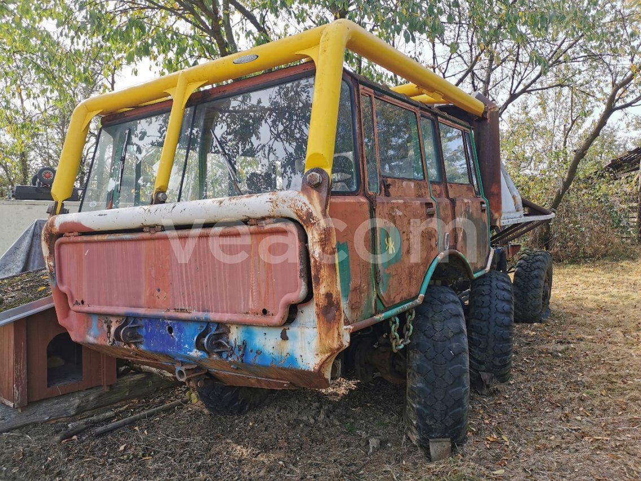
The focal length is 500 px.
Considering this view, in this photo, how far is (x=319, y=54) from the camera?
7.83 feet

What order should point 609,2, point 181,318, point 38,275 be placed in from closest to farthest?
point 181,318 → point 38,275 → point 609,2

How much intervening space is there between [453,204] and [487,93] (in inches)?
322

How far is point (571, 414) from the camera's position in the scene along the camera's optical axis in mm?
3701

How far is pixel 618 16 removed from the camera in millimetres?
9883

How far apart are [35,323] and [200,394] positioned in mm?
1311

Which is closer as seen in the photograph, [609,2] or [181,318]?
[181,318]

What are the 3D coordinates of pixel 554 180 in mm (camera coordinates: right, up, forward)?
(5587, 1418, 11930)

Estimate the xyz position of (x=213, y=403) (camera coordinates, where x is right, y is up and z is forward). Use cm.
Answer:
(-80, -122, 374)

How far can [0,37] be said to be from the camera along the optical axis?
7.58m

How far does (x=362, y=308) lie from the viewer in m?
2.46

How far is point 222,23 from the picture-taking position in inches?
291

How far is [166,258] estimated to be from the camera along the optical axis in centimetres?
264

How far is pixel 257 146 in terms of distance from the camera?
2.86 meters

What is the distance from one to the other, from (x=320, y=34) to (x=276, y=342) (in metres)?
1.50

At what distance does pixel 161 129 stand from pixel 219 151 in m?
0.58

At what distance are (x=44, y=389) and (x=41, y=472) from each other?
71 centimetres

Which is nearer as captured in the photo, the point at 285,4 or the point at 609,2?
the point at 285,4

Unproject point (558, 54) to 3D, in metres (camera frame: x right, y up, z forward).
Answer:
(4.96, 3.88, 10.44)

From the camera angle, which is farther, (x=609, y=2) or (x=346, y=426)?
(x=609, y=2)

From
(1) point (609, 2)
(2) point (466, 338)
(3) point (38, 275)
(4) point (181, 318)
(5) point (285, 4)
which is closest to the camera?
(4) point (181, 318)

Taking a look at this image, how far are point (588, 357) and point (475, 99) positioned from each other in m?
2.76

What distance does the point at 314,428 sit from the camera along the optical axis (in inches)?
141
